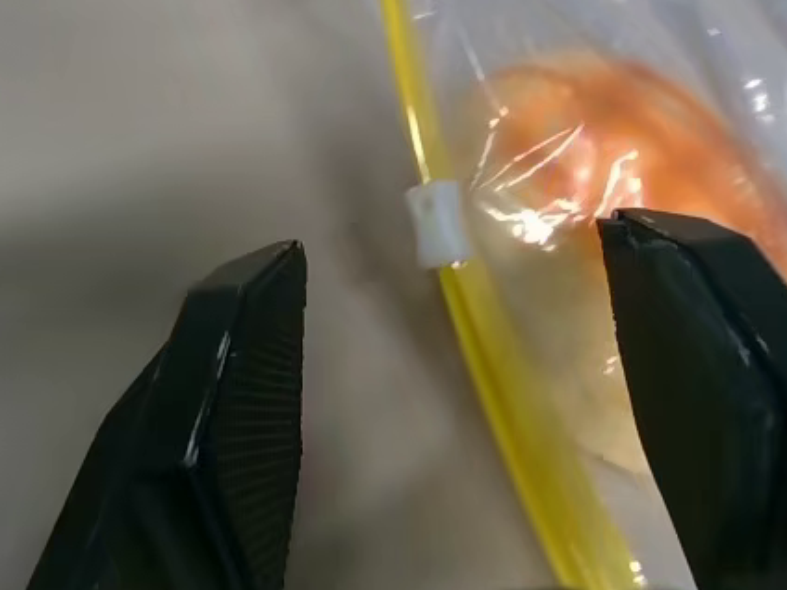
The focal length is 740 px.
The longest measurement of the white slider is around 1.4 cm.
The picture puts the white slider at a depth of 12.0 cm.
